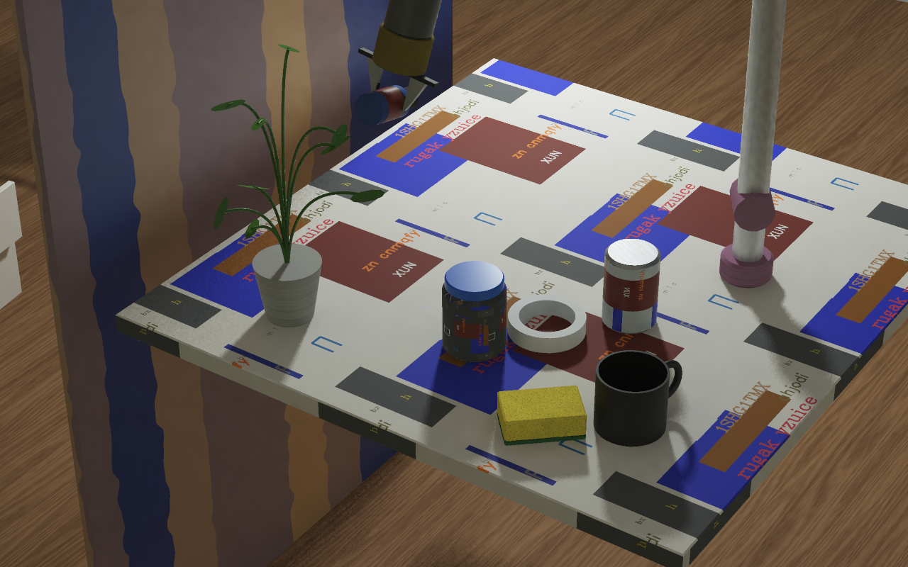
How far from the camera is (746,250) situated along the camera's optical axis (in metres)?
2.736

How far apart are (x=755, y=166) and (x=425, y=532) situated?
1.123 meters

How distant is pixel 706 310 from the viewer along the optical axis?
270.9 centimetres

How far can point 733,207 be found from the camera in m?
2.701

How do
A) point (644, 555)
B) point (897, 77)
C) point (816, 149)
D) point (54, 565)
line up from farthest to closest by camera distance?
point (897, 77)
point (816, 149)
point (54, 565)
point (644, 555)

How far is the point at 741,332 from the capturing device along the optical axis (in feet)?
8.746

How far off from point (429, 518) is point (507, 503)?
5.73 inches

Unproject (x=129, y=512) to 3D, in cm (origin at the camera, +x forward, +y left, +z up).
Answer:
(303.7, 49.6, -35.1)

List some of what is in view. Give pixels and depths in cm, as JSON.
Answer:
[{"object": "can", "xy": [630, 285], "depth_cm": 261.5}, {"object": "sponge", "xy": [541, 415], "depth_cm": 245.0}]

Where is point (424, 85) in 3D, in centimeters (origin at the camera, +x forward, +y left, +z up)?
(260.1, 3.9, 26.0)

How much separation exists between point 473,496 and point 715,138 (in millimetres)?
858

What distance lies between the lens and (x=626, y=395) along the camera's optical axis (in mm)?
2415

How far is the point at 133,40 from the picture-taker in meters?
2.697

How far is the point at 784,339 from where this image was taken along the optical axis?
265.2 cm

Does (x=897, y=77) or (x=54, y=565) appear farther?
(x=897, y=77)

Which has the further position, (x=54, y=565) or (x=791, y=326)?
(x=54, y=565)

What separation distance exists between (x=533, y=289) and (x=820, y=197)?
50.2 cm

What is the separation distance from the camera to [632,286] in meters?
2.615
